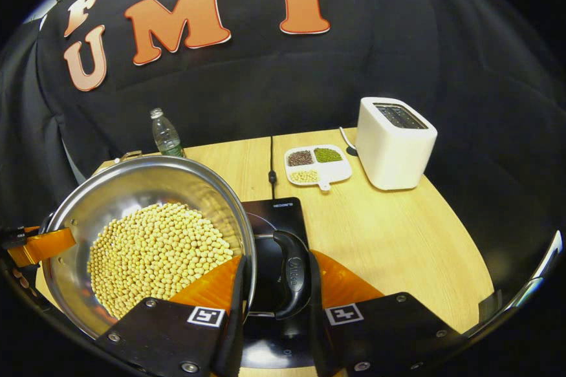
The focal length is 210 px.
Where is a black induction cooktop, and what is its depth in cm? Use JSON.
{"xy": [281, 217], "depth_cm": 32.1}
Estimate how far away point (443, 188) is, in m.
0.597
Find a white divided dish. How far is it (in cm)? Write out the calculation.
Location: (317, 164)
Edges: (286, 172), (349, 164)
Span in pixels = sqrt((349 - 286)^2 + (172 - 164)^2) = 64 px
Physical span: about 15.0 cm
Distance from the camera = focal length * physical span / span in pixels = 210 * 15.0 / 64 = 49.2 cm
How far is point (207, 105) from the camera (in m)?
0.629
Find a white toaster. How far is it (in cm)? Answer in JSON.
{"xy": [394, 143], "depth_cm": 29.9}
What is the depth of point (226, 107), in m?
0.642
